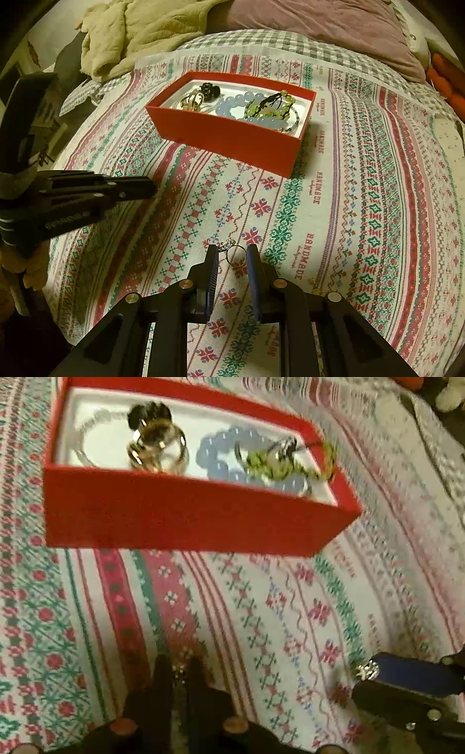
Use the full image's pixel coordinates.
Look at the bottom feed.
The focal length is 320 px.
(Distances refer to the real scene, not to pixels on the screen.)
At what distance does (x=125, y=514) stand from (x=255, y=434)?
106 mm

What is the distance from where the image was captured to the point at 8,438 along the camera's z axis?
6.17 inches

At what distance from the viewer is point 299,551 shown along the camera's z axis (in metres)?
0.214

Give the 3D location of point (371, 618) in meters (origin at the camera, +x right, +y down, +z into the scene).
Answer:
(0.108, 0.038, 0.222)

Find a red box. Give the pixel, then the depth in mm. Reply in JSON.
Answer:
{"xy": [181, 520], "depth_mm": 153}

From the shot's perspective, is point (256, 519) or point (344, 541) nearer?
point (256, 519)

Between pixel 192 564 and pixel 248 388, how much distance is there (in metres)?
0.274

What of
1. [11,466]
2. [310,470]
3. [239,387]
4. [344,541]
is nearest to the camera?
[11,466]

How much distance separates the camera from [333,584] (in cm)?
22.1

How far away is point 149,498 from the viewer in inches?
5.21

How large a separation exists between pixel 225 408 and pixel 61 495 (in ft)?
0.439

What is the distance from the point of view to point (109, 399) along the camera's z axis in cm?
16.1

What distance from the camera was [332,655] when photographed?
193 millimetres

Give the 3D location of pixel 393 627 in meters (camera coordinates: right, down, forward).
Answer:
(0.134, 0.048, 0.231)

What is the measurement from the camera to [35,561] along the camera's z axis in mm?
133

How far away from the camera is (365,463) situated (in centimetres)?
35.5

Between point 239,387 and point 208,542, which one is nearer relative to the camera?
point 208,542

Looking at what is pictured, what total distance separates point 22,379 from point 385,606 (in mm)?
369
